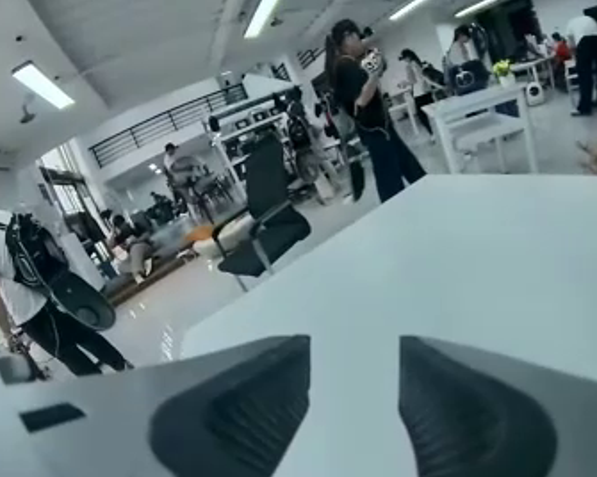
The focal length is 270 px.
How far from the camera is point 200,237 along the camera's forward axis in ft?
12.259

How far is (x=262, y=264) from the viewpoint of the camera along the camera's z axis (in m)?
1.505

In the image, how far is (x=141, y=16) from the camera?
7.297ft

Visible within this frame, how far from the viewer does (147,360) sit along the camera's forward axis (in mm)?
2083

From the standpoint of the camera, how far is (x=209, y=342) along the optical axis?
0.410 meters

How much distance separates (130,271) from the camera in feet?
13.614
